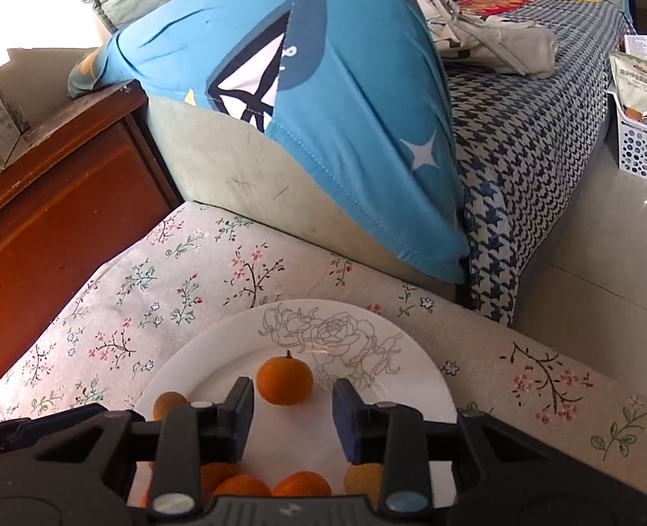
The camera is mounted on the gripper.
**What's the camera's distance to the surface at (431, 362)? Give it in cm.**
~20.3 cm.

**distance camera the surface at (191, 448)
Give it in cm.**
~7.0 cm.

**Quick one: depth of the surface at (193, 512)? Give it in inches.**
~2.0 in.

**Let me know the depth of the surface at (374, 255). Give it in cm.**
~27.1 cm.

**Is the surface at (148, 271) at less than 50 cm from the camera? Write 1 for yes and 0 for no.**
1

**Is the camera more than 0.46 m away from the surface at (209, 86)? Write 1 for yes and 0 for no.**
0

